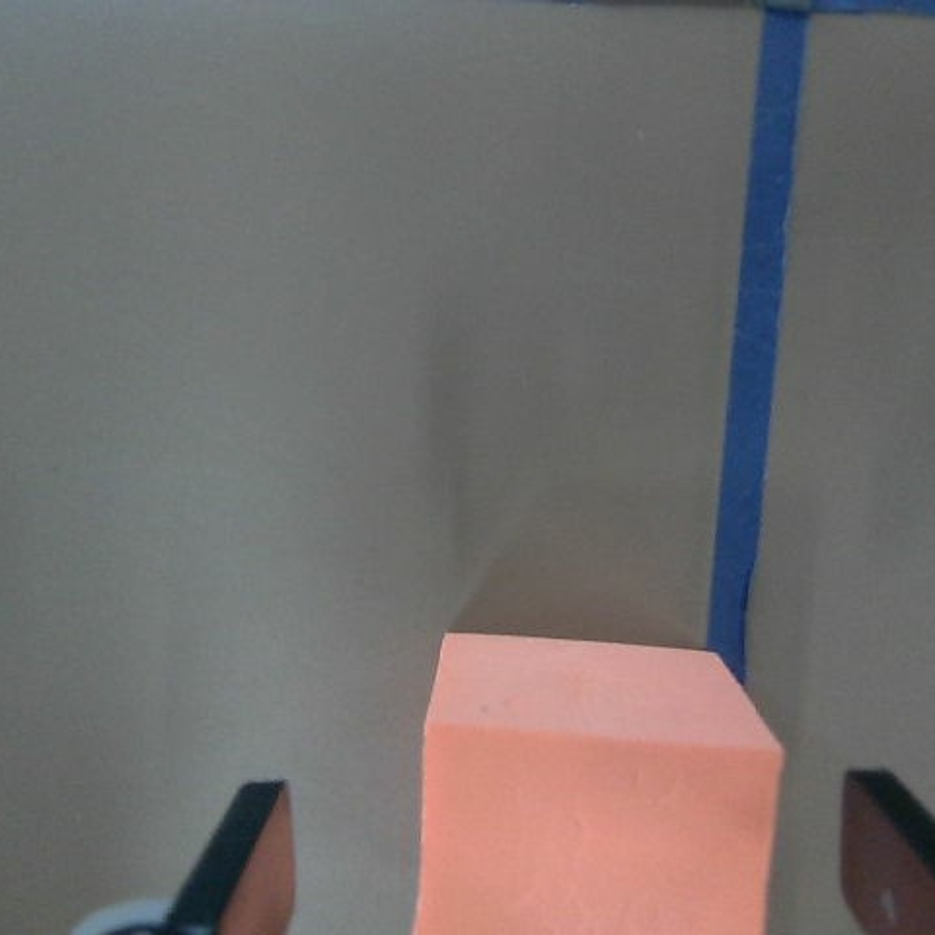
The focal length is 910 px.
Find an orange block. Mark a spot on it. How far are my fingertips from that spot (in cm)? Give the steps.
Where the fingertips would meet: pixel (560, 797), depth: about 16.0 cm
Orange block: pixel (602, 774), depth: about 15.1 cm
Forward = object depth - fingertip depth = 15.1 - 16.0 = -0.9 cm
Right of the fingertips: about 0.6 cm
Down from the fingertips: about -0.7 cm
Total distance = sqrt(forward^2 + right^2 + down^2) = sqrt((-0.9)^2 + 0.6^2 + (-0.7)^2) = 1.3 cm
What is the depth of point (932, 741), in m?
0.207
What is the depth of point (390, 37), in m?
0.195
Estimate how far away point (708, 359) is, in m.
0.200
